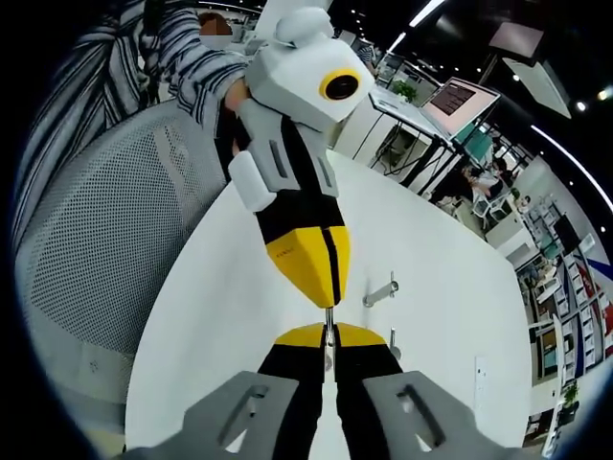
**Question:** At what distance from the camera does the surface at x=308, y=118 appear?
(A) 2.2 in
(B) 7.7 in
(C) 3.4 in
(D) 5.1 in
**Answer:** D

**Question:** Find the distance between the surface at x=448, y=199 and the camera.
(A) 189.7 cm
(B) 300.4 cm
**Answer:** A

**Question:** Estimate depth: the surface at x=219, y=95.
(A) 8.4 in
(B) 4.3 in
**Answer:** B

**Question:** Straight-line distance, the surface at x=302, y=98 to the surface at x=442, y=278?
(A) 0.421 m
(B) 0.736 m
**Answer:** A

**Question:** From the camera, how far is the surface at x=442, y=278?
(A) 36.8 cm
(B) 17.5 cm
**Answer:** A

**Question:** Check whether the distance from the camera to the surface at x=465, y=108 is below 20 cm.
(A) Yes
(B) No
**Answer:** B

